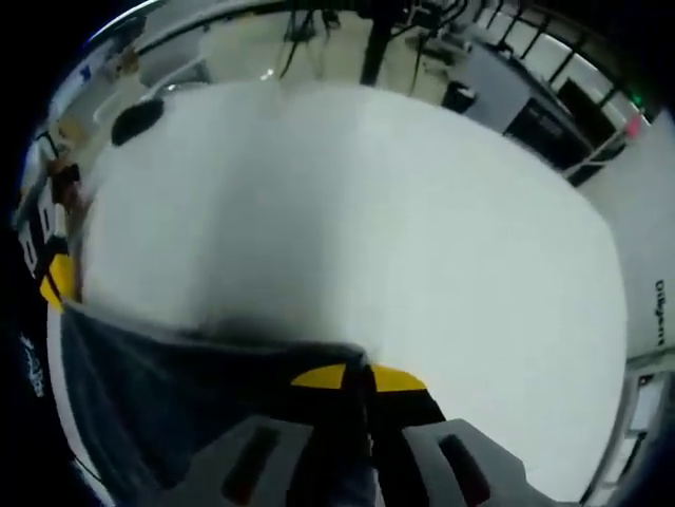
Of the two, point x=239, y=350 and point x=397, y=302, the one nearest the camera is point x=239, y=350.
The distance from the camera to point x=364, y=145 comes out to 7.0 inches.
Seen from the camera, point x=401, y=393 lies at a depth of 3.2 inches.
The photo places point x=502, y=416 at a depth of 4.9 inches.
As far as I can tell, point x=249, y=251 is 5.2 inches from the camera.
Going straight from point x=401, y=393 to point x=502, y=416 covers 5.5 inches.
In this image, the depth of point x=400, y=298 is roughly 5.5 inches.
